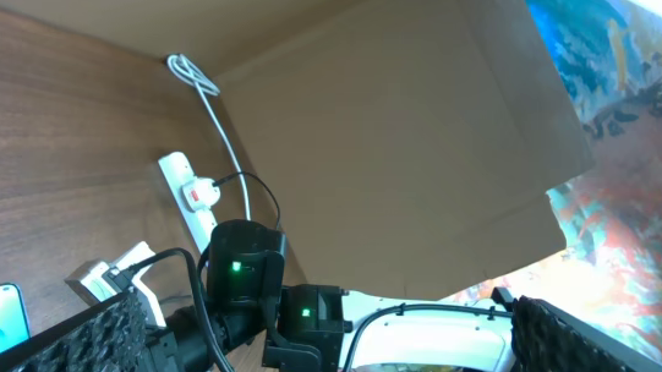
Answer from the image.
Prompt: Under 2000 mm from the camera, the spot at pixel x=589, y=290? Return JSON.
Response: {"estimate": false}

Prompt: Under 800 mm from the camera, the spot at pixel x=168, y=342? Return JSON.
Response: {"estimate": true}

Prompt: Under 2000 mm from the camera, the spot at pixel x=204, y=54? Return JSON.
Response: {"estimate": true}

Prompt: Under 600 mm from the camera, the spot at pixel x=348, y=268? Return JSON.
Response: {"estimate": false}

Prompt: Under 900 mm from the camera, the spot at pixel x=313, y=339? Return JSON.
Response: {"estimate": true}

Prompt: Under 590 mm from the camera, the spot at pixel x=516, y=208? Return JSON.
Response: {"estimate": false}

